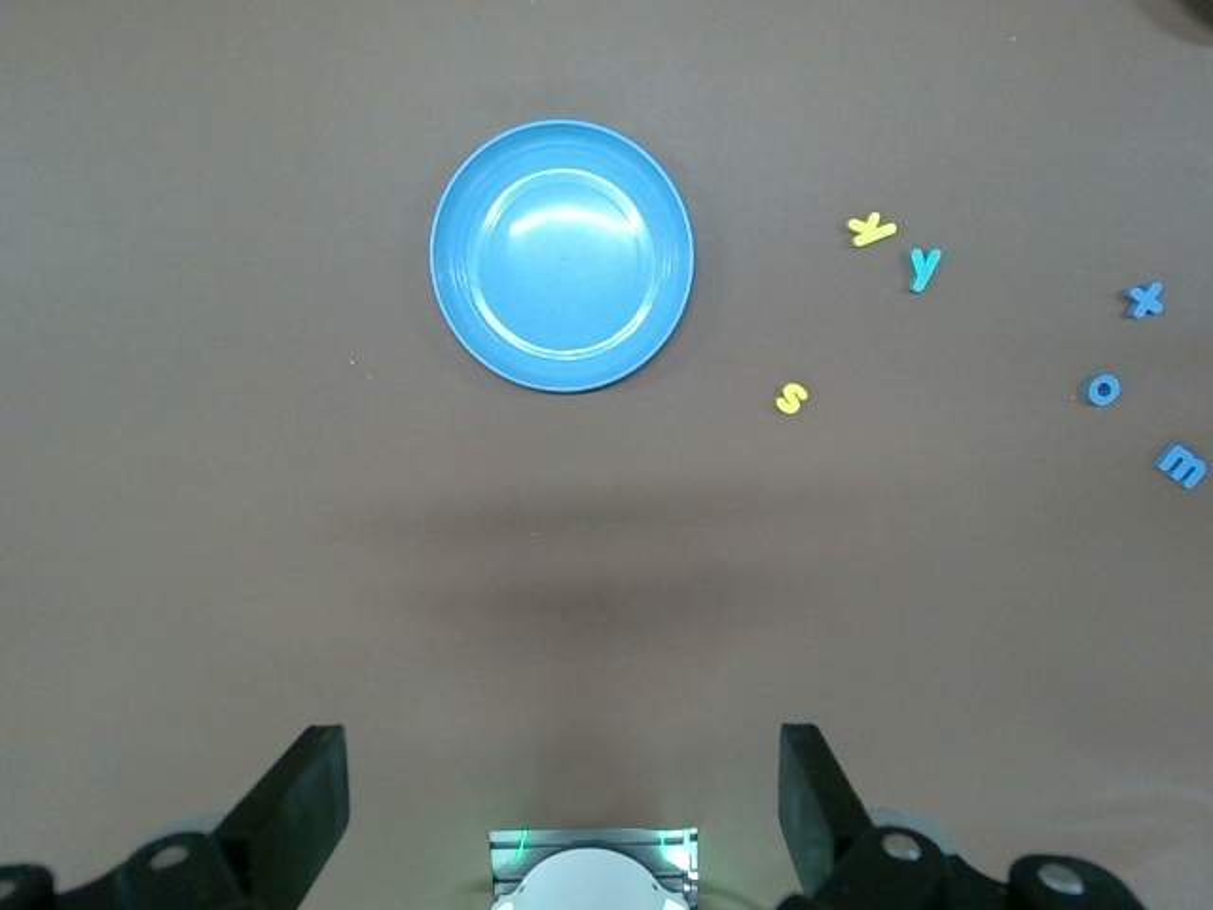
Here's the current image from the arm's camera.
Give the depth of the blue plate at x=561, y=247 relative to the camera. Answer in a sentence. The camera is separated from the blue plate at x=561, y=247 by 56.3 cm.
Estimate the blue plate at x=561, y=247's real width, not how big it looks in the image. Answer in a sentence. Side to side, the width of the blue plate at x=561, y=247 is about 19.6 cm.
